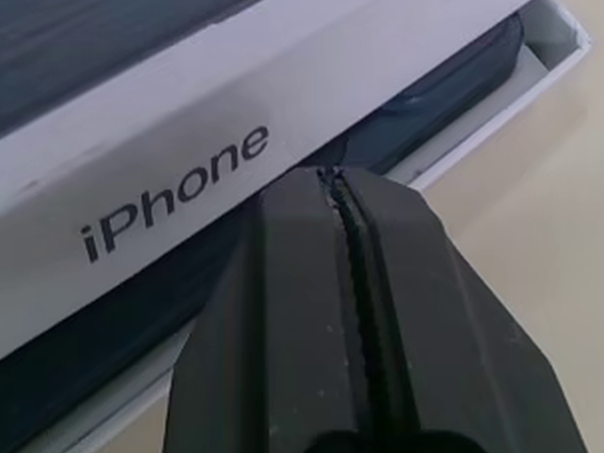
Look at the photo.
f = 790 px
(1) What distance is point 178,402 from the camera at, in inches? Just the number.
Solution: 2.6
(2) What's the camera's distance to point 391,258, in inches? Just the number.
Solution: 2.9
(3) What's the camera's distance to point 541,426, in inches? Just the number.
Solution: 2.5
(4) Between point 292,214 and point 202,202, which is at greater depth?
Solution: point 202,202
(5) How far is point 292,214 away from point 389,26, in inches? Just the number.
Solution: 1.8
